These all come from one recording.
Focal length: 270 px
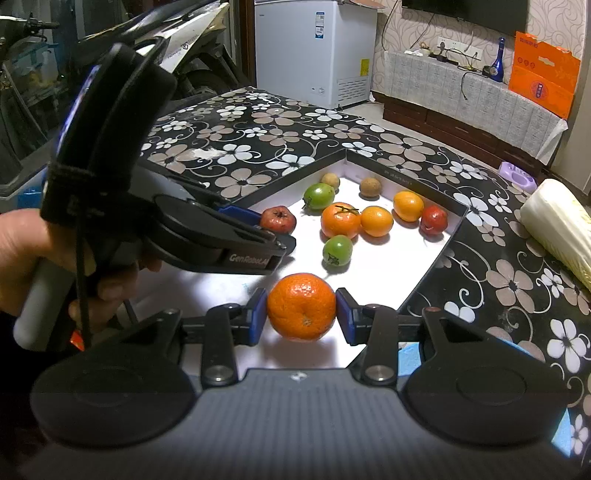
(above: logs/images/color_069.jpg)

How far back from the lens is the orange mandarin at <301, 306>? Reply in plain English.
The orange mandarin at <301, 306> sits about 131 millimeters away.

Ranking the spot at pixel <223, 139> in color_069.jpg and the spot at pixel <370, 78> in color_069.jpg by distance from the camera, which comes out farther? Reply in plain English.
I'd go with the spot at pixel <370, 78> in color_069.jpg.

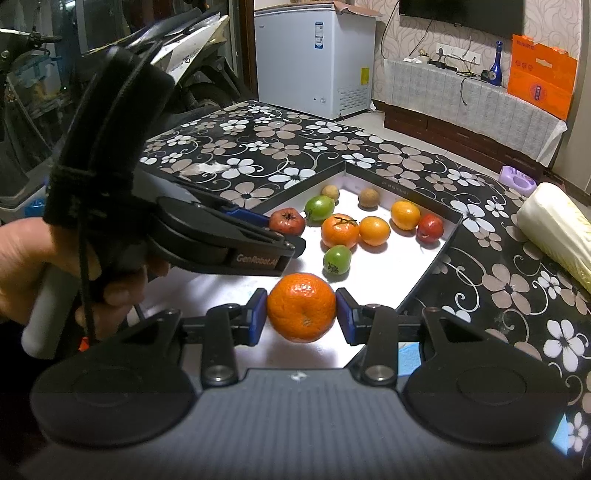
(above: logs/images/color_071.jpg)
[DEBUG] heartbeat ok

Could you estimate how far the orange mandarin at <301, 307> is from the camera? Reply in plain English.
It's roughly 131 millimeters from the lens.

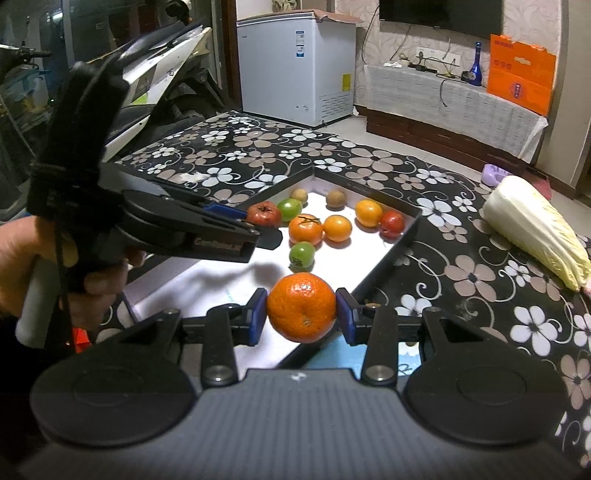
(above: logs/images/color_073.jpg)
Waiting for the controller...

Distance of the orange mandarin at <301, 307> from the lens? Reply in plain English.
Maybe 131 millimeters.

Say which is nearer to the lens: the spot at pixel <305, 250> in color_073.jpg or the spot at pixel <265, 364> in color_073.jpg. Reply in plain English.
Pretty sure it's the spot at pixel <265, 364> in color_073.jpg.

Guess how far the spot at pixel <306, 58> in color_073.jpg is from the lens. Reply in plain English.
About 1607 millimeters.

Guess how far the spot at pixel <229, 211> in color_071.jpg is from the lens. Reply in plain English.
217 millimeters, roughly.

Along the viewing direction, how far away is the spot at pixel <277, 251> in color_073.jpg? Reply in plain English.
315 millimeters from the camera.

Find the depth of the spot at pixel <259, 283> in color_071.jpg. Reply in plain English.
Roughly 258 millimeters.

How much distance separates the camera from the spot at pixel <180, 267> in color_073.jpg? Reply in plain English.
Roughly 287 millimeters.

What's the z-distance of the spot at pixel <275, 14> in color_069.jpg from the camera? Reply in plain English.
I'd say 1593 millimeters.

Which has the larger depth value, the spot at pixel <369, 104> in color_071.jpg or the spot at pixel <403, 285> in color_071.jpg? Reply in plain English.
Probably the spot at pixel <369, 104> in color_071.jpg.

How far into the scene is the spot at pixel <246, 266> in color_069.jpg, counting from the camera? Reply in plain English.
The depth is 146 millimeters.

